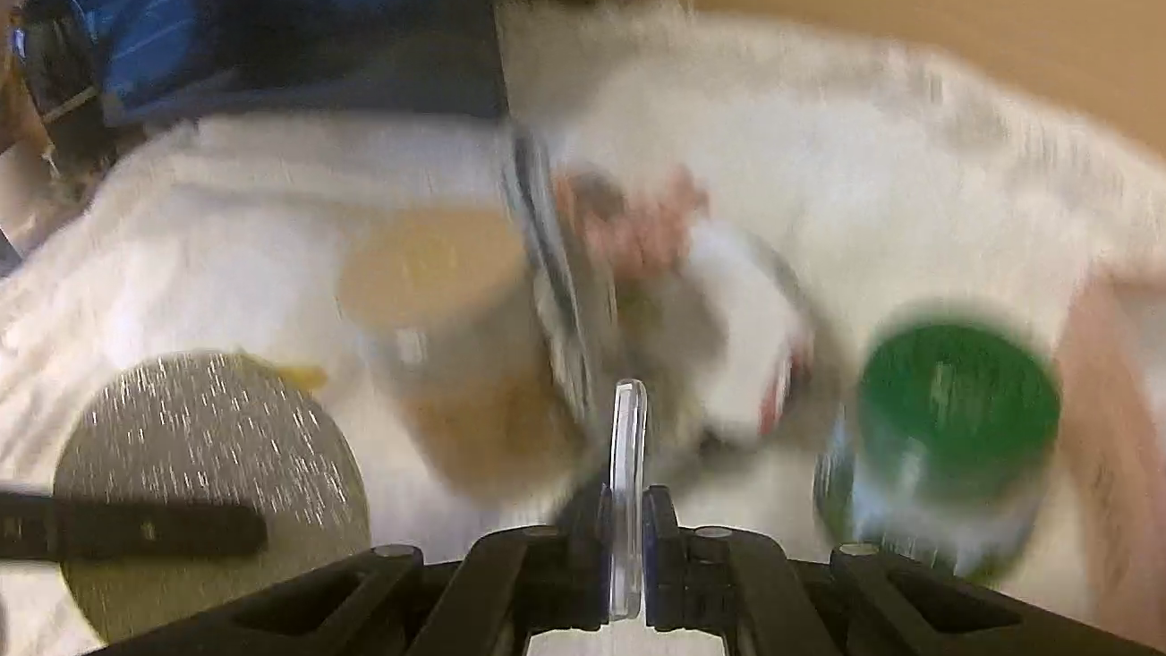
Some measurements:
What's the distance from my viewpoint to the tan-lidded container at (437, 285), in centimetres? 22.3 centimetres
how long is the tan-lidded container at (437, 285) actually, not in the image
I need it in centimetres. 12.3 centimetres
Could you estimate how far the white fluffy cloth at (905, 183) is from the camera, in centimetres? 30.5 centimetres
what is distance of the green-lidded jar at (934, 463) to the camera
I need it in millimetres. 174 millimetres
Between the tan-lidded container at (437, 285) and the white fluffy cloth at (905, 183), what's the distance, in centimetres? 22.8 centimetres
